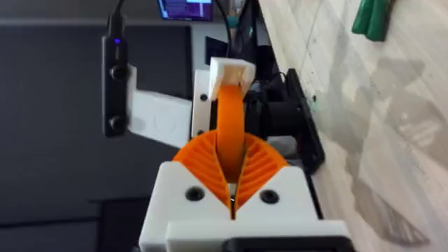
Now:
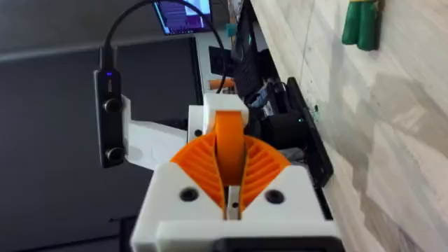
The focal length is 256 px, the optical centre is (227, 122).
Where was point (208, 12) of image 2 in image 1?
[208, 1]
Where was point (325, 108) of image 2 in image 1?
[323, 98]
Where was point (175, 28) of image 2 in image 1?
[173, 13]
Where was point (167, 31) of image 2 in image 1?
[165, 16]
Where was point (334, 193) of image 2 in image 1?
[324, 180]
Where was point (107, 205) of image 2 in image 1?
[87, 186]
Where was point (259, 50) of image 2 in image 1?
[258, 43]
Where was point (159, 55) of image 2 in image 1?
[153, 41]
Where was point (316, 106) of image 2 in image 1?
[314, 96]
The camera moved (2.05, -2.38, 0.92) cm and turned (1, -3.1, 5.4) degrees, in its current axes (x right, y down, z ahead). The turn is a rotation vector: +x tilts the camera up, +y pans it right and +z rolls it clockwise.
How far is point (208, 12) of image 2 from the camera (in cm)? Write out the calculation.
Same point in image 1: (208, 1)
Lens distortion: small
With the camera's turn undone = (208, 1) rotated by (-1, 3.1, -5.4) degrees = (211, 8)
Shift in y = 8 − 12 = -4 px, too small to triangulate
Depth by eye ≈ 146.9 cm
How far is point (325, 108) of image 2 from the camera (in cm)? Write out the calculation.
Same point in image 1: (323, 98)
Lens distortion: small
With the camera's turn undone = (323, 98) rotated by (-1, 3.1, -5.4) degrees = (336, 92)
Shift in y = 92 − 108 = -16 px
Pixels from centre = 92 − 122 = -30 px
Depth = (focal length × move down − pixels from centre × move ahead) / shift = (256 × (-2.38) − (-30) × 0.92) / (-16) = (-609.28 − (-27.6)) / (-16) = -581.68 / (-16) = 36.4 cm
